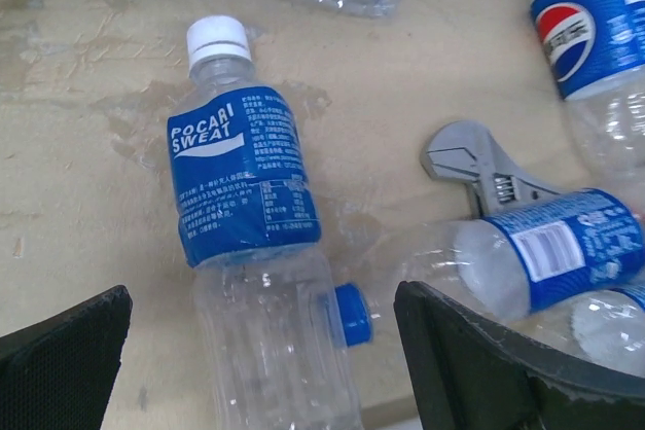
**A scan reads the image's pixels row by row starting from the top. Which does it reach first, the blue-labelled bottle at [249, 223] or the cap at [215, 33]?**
the cap

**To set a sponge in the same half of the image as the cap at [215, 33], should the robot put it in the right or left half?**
left

